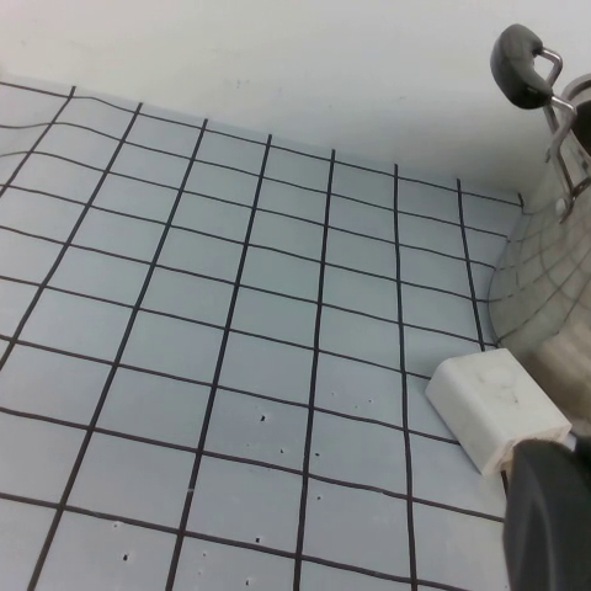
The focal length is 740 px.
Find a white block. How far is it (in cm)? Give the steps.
Pixel: (494, 406)
Endpoints: (454, 435), (532, 380)
Apparent span = sqrt((532 - 454)^2 + (435 - 380)^2) = 95 px
True span ≈ 5.5 cm
Depth = focal length * true span / apparent span = 740 * 5.5 / 95 = 42.8 cm
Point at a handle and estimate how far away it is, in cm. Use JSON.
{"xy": [516, 49], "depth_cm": 49.1}
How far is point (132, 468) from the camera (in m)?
0.37
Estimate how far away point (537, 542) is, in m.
0.10
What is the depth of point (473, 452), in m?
0.41
